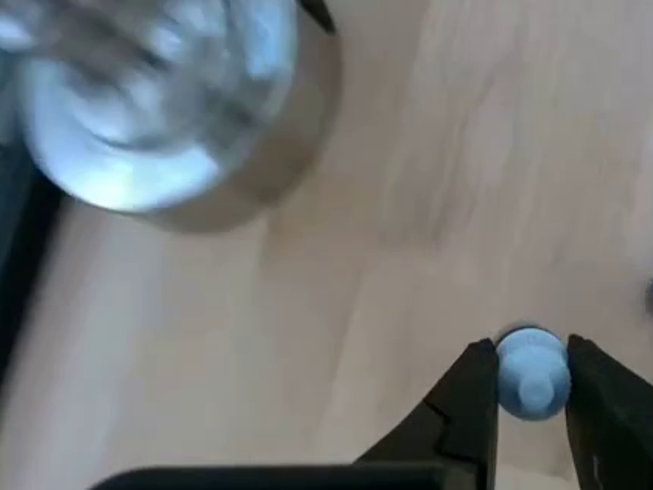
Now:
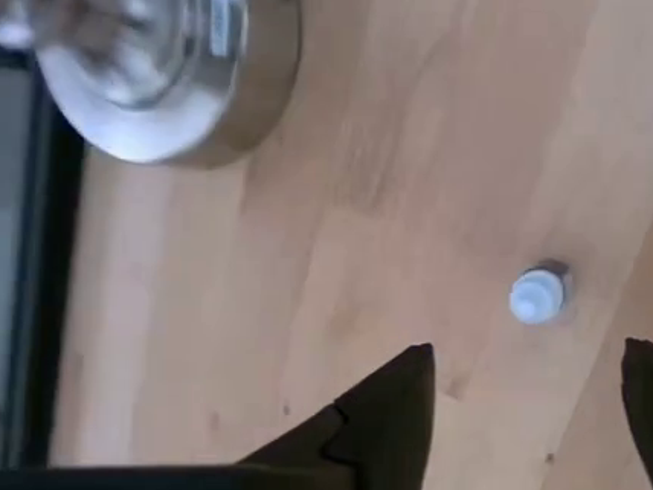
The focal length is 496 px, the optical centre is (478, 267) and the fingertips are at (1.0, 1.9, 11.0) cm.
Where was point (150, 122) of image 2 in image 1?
[148, 167]
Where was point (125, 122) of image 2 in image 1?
[116, 168]
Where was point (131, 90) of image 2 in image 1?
[132, 128]
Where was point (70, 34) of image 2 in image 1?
[81, 54]
